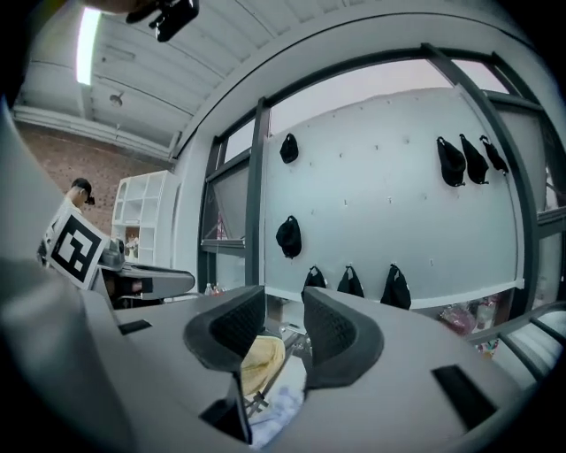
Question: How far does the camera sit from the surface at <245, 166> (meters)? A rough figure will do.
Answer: 1.22 m

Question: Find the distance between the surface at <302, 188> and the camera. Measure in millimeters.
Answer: 831 mm

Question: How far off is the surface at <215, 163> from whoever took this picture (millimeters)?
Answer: 1637 mm

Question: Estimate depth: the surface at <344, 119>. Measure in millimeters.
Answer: 715 mm

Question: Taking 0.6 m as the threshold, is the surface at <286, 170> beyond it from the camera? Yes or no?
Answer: yes

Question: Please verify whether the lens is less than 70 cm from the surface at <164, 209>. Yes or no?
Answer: no

